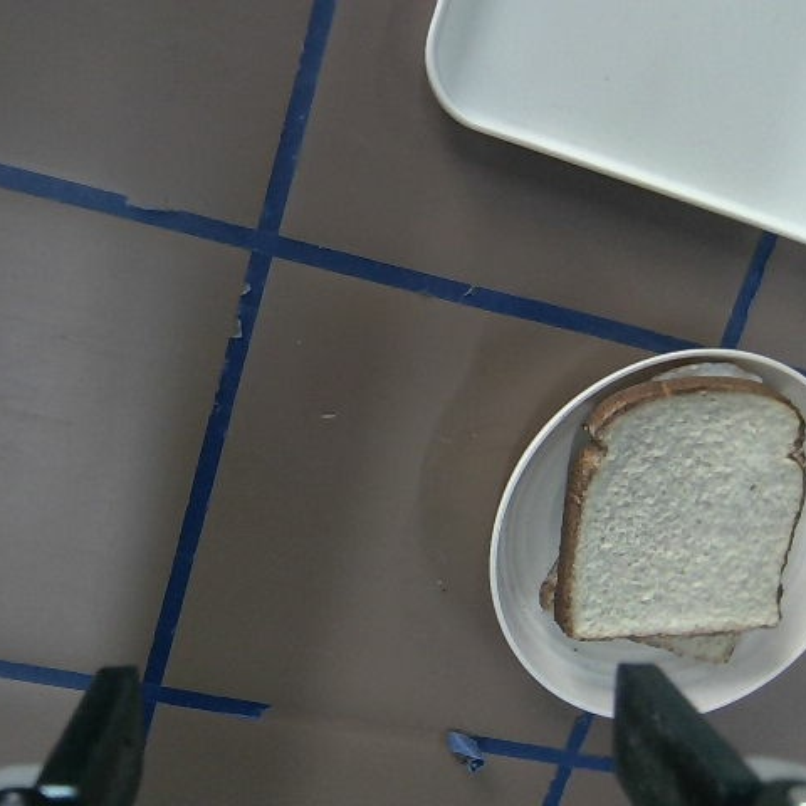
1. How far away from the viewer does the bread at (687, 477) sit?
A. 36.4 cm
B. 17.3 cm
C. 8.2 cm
A
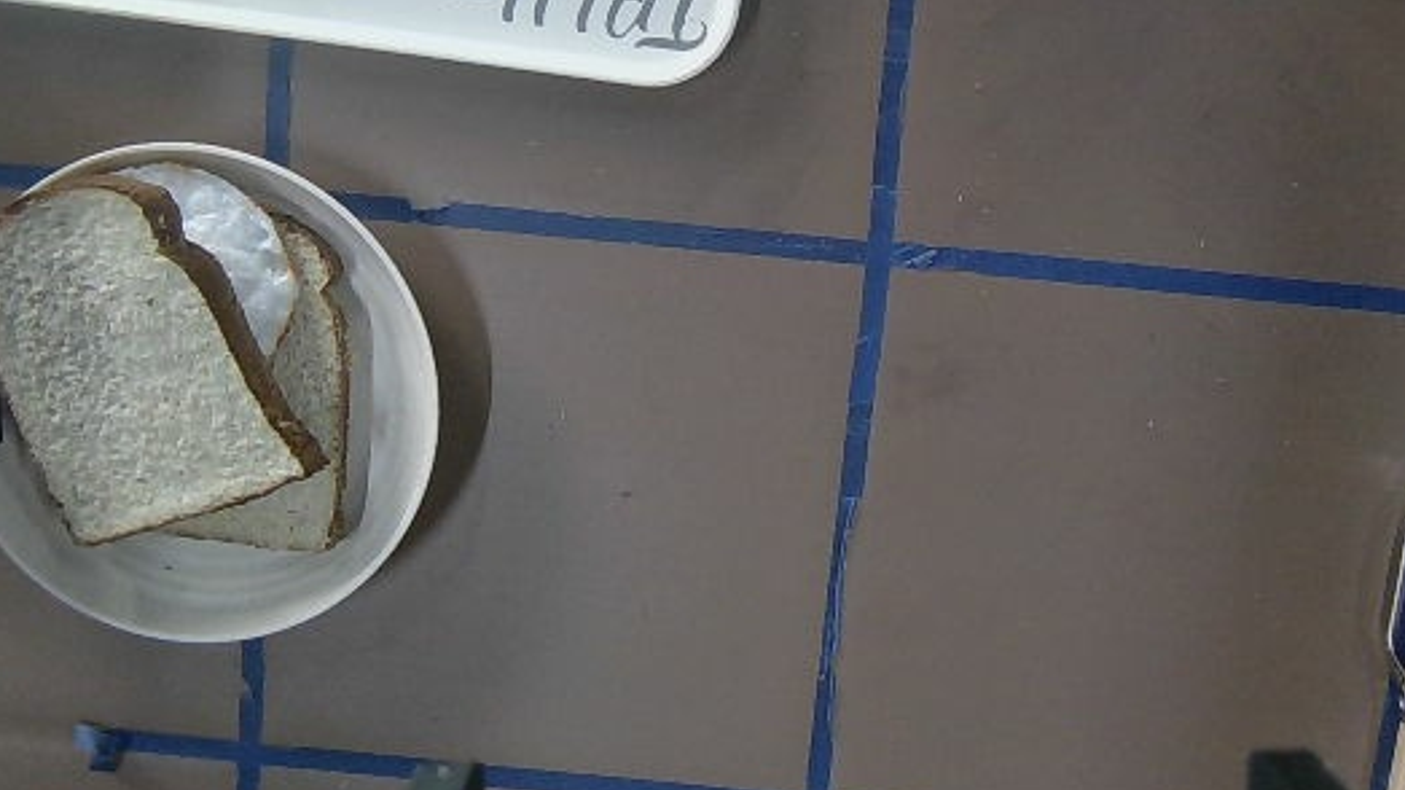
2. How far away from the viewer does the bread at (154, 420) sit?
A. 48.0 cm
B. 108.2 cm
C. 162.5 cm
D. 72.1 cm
A
